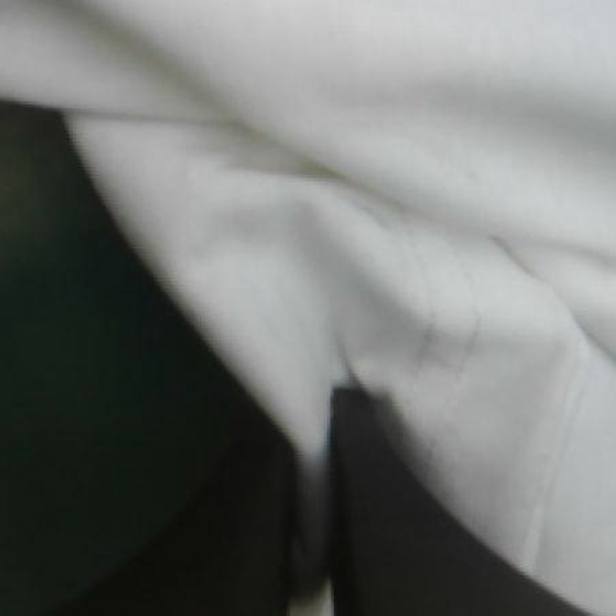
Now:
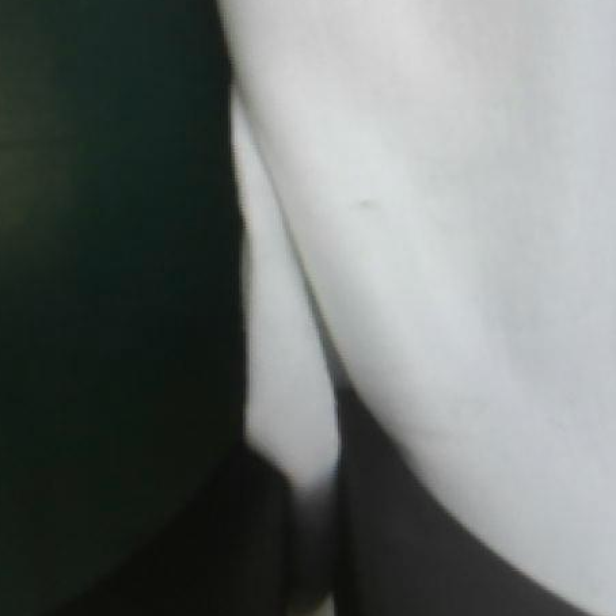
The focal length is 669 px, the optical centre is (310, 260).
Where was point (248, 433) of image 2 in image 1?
on the gripper
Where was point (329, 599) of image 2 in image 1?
on the gripper
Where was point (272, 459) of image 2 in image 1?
on the gripper
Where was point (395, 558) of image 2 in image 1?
on the gripper
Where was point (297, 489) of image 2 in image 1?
on the gripper
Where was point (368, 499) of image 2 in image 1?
on the gripper
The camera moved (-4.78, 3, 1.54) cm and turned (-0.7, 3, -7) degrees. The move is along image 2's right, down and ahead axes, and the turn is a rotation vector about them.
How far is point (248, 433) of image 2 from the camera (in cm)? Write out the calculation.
Same point in image 1: it moves with the camera, so can't triangulate
Depth ≈ 9.8 cm
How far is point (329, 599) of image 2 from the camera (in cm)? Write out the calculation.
Same point in image 1: it moves with the camera, so can't triangulate
Depth ≈ 10.6 cm
